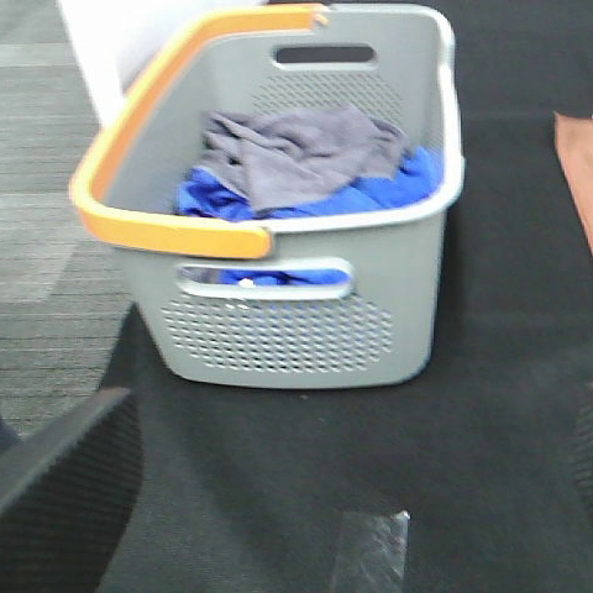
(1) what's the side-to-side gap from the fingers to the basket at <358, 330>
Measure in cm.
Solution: right 0.5 centimetres
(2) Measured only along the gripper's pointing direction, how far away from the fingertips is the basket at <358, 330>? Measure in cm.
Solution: 30.3 centimetres
